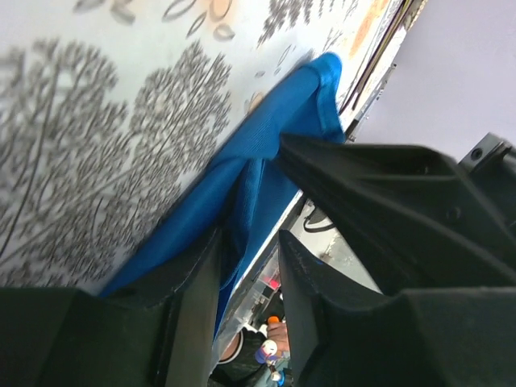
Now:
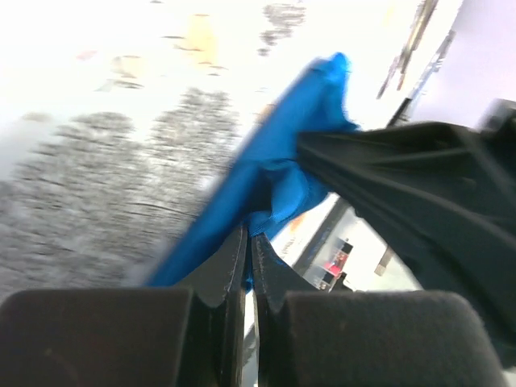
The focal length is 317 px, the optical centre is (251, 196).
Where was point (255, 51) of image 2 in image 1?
[262, 23]
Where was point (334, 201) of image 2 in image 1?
[286, 213]
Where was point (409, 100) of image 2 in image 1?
[357, 122]
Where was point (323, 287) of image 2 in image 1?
[262, 301]
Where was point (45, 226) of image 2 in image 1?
out of view
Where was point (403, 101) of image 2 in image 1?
[352, 121]
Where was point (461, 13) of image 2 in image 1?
[402, 49]
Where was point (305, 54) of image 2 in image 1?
[301, 45]
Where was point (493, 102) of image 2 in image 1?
[422, 133]
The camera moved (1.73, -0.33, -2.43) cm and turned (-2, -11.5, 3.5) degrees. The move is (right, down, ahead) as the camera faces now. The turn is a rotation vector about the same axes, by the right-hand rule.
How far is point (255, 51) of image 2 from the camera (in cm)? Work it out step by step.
In image 1: (262, 23)
Lens distortion: small
Without the rotation = (262, 23) rotated by (2, 11.5, -3.5) degrees = (316, 1)
Disparity in x = 316 - 255 = 61 px
Pixels from centre = 316 - 251 = 65 px
Depth = (focal length * move right - pixels from centre * move ahead) / disparity = (317 * 1.73 - 65 * (-2.43)) / 61 = (548.41 - (-157.95)) / 61 = 706.36 / 61 = 11.6 cm
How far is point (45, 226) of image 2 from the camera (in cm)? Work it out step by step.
In image 1: out of view, so can't triangulate
Depth: about 7.7 cm
